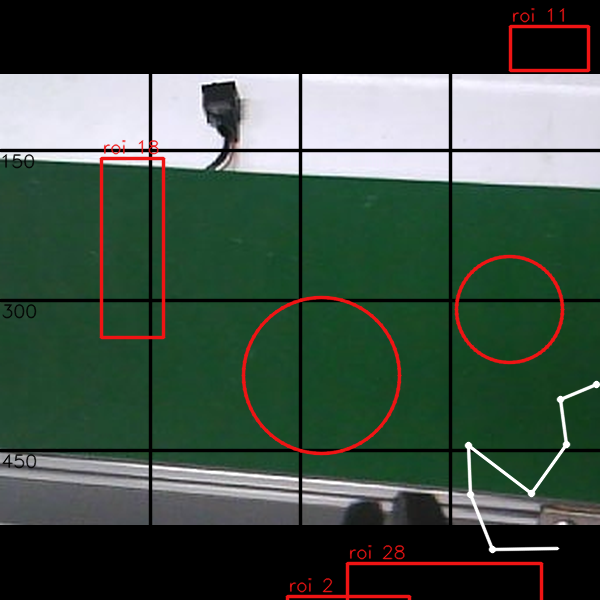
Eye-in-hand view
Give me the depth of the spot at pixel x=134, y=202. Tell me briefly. Maybe 40 centimeters.
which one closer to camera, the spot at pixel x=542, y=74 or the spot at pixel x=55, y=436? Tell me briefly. The spot at pixel x=55, y=436, I think.
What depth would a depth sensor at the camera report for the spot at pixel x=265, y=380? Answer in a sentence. Its depth is about 33 centimeters.
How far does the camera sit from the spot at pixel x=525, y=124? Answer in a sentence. The spot at pixel x=525, y=124 sits about 50 centimeters away.
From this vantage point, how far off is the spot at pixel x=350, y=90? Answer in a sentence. It's 54 centimeters away.
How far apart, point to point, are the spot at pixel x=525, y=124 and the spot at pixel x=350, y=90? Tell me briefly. Straight line: 11 centimeters.
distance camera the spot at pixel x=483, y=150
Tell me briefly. 49 centimeters, roughly.
